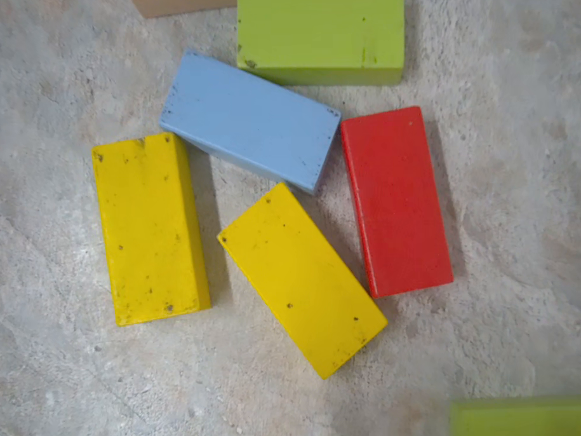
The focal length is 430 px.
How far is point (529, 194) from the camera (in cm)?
17.0
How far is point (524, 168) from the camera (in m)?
0.171
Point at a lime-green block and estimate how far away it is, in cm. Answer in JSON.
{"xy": [320, 32], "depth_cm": 15.6}
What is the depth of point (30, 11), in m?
0.171
